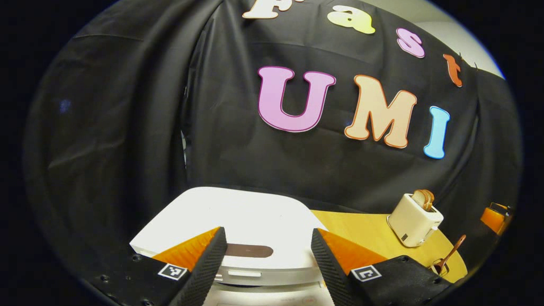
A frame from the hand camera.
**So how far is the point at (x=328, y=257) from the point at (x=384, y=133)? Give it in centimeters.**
Around 65.8 centimeters.

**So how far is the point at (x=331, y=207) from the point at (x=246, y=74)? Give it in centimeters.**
Around 73.1 centimeters.

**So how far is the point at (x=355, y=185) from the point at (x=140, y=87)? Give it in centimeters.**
Around 92.2 centimeters.

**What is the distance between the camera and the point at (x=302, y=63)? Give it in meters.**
Around 0.566 meters.

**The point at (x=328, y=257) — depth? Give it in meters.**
Around 0.093 meters.

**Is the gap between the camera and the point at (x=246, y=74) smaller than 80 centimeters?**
Yes.

